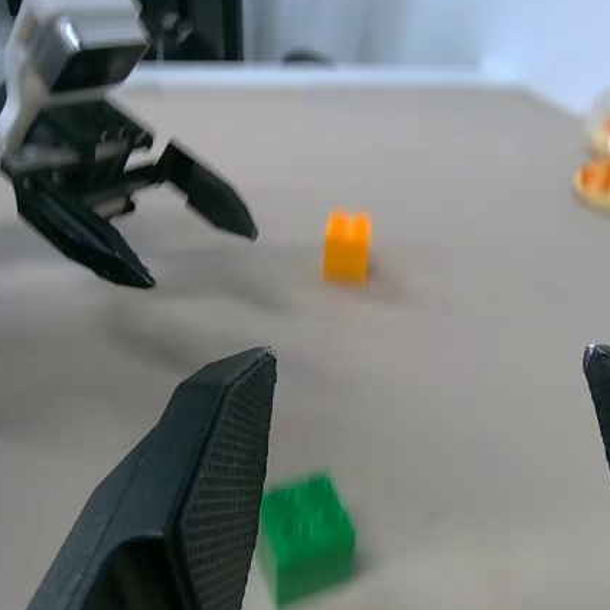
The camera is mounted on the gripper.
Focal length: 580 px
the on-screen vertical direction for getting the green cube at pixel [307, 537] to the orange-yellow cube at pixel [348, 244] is up
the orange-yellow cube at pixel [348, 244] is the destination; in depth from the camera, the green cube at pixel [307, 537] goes farther
